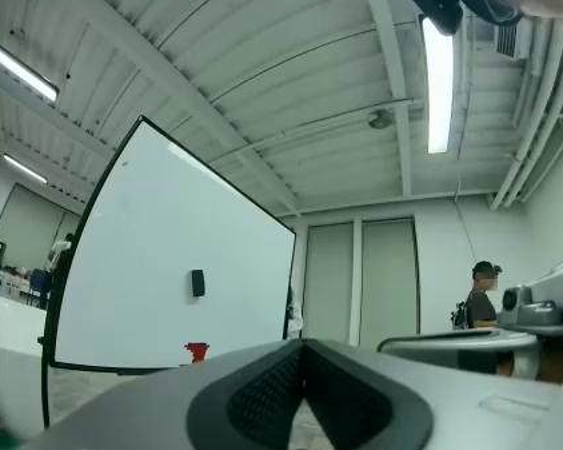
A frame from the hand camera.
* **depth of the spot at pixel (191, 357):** 64 cm.
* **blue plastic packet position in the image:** No blue plastic packet visible.
